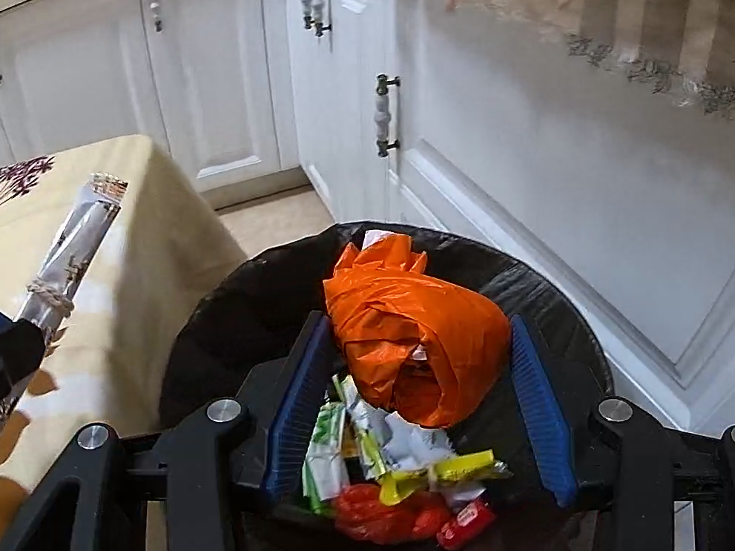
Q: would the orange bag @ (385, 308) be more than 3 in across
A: No
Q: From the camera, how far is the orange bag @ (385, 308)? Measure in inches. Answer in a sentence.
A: It's about 4.1 in away.
